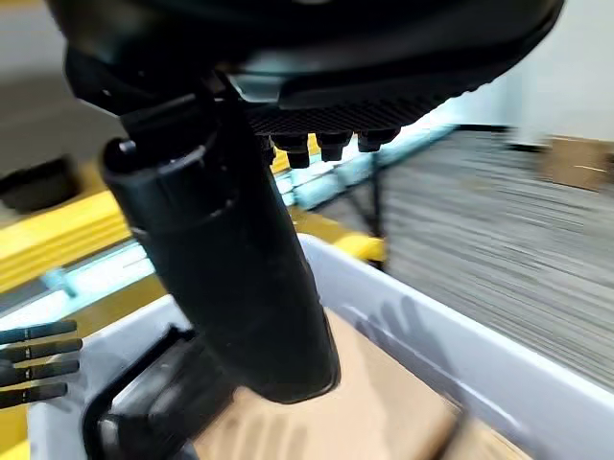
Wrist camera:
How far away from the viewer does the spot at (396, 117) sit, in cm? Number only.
6.9

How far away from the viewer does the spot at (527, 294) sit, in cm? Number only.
89.9

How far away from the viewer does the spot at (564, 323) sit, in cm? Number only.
81.6

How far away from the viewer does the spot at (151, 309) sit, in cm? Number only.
39.2

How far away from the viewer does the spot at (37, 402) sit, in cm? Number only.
32.6

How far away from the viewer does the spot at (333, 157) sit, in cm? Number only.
12.4

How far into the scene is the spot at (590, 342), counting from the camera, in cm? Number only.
76.5

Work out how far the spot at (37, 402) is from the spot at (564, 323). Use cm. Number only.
114.2

